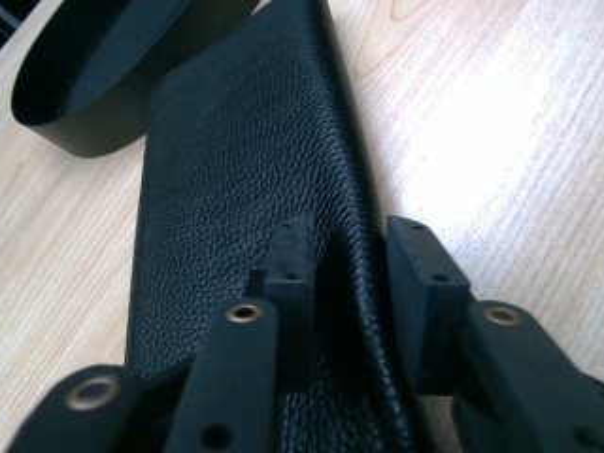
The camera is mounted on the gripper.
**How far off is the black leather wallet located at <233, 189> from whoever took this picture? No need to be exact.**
It's roughly 14 centimetres from the lens.

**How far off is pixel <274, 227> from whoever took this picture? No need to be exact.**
It's roughly 12 centimetres from the lens.

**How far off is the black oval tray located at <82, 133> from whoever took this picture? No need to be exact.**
It's roughly 22 centimetres from the lens.

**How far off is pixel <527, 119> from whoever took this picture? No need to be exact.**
It's roughly 12 centimetres from the lens.

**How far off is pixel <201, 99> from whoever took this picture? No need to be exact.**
It's roughly 18 centimetres from the lens.

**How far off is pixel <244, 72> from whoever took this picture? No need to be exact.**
It's roughly 17 centimetres from the lens.

